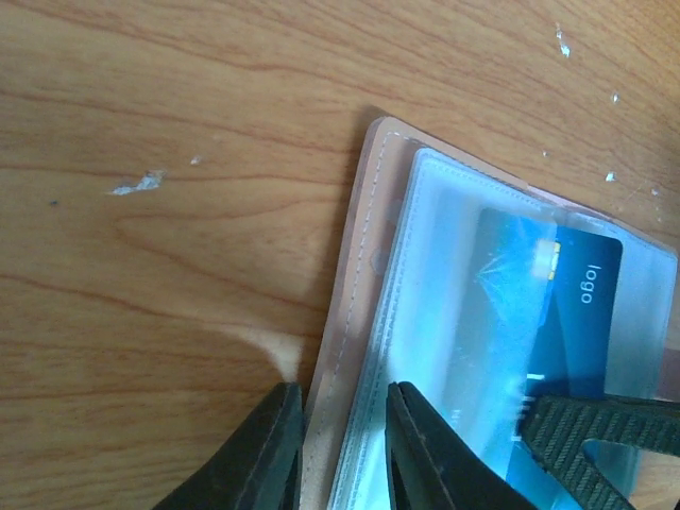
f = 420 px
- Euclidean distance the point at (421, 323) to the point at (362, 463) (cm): 4
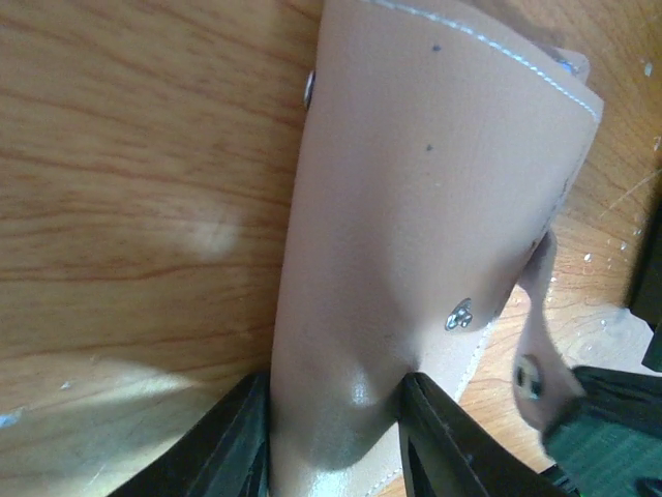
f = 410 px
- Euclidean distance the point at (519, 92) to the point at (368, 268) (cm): 4
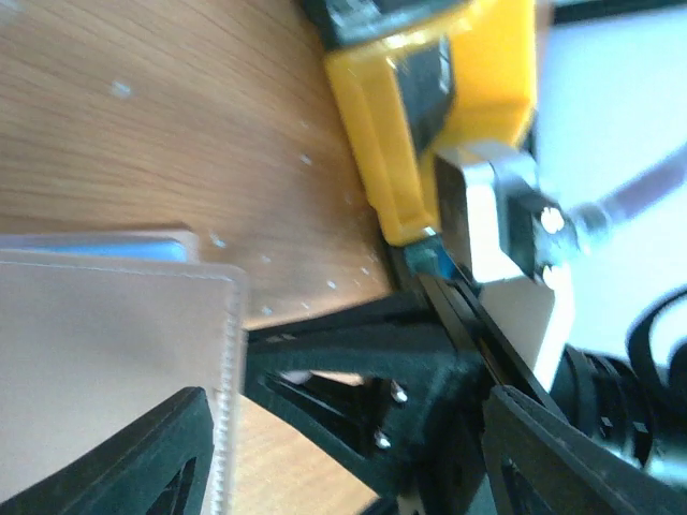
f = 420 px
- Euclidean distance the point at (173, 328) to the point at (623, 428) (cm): 16
